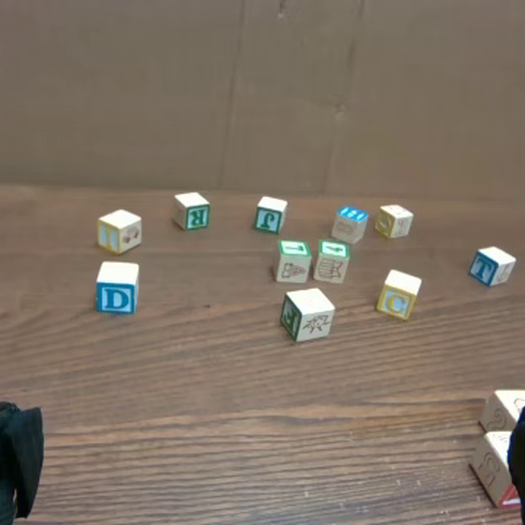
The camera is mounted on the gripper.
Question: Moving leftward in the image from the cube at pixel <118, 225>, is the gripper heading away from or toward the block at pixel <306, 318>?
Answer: away from

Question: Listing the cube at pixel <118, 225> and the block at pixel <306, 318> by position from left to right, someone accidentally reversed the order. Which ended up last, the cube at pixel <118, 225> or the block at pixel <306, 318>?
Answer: the cube

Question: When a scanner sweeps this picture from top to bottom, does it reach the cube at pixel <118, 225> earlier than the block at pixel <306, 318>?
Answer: yes

